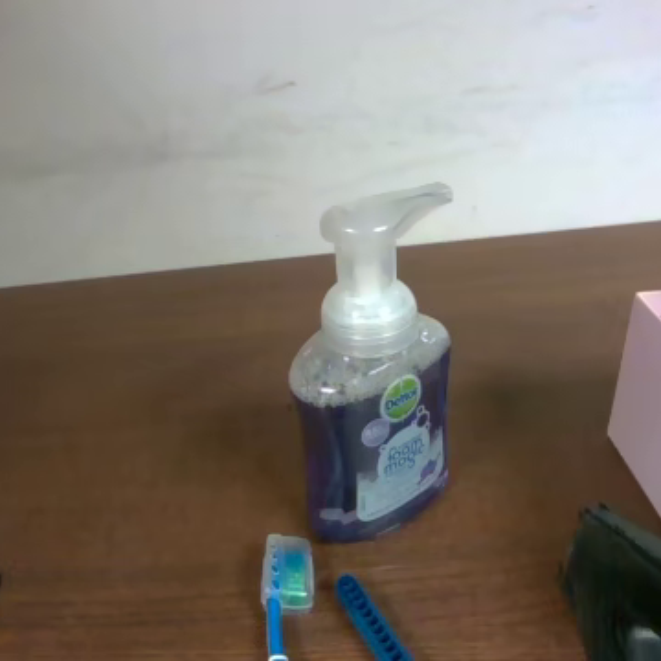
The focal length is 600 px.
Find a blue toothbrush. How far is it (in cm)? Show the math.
Pixel: (289, 570)
Opposite edges: (261, 597), (313, 597)
Size in pixels = 313 - 261 = 52 px
Physical size ≈ 2.4 cm
Distance = focal length × physical size / size in pixels = 600 × 2.4 / 52 = 27.7 cm
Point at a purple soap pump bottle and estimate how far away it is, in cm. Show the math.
Pixel: (369, 366)
Opposite edges: (294, 361), (447, 363)
Size in pixels = √((447 - 294)² + (363 - 361)²) = 153 px
Physical size ≈ 7.0 cm
Distance = focal length × physical size / size in pixels = 600 × 7.0 / 153 = 27.5 cm
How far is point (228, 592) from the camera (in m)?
0.288
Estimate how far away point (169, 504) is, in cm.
34.4
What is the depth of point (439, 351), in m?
0.270
